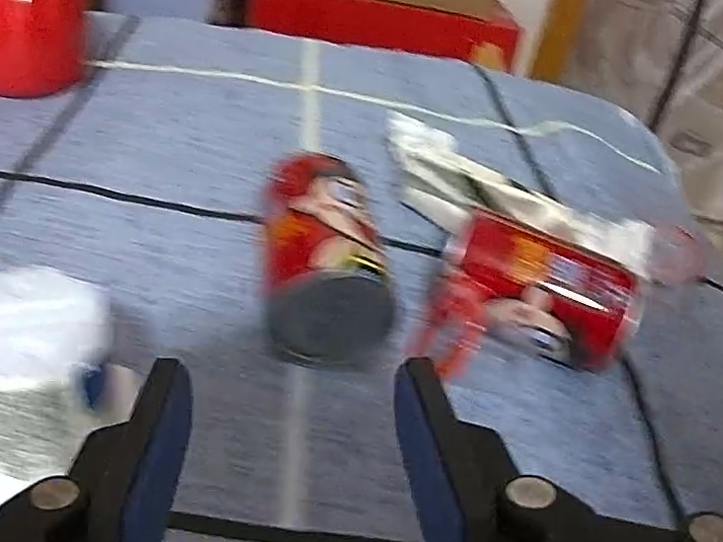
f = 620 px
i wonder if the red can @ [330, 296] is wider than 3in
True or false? False.
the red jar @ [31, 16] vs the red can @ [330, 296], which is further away red jar
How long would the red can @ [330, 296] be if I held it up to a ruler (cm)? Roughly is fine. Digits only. 9
